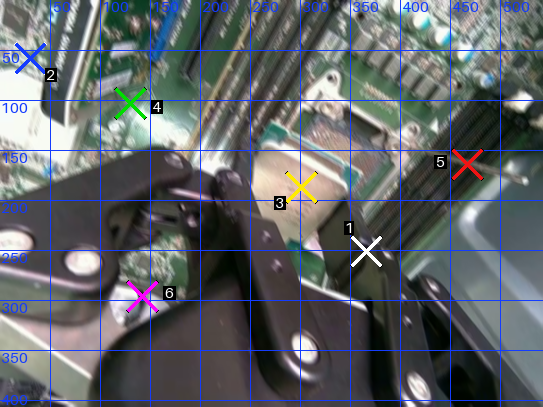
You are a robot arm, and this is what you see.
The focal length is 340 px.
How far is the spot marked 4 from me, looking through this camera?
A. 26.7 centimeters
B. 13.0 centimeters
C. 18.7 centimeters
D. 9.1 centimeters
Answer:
C
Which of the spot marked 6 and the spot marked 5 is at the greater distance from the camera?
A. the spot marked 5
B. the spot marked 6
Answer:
B
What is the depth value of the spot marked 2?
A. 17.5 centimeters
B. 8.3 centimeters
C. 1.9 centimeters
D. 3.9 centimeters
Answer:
A
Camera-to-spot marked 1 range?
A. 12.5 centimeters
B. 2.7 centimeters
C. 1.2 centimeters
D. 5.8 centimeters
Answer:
A
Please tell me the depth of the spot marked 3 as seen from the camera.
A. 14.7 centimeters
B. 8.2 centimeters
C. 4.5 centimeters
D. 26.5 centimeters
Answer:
A
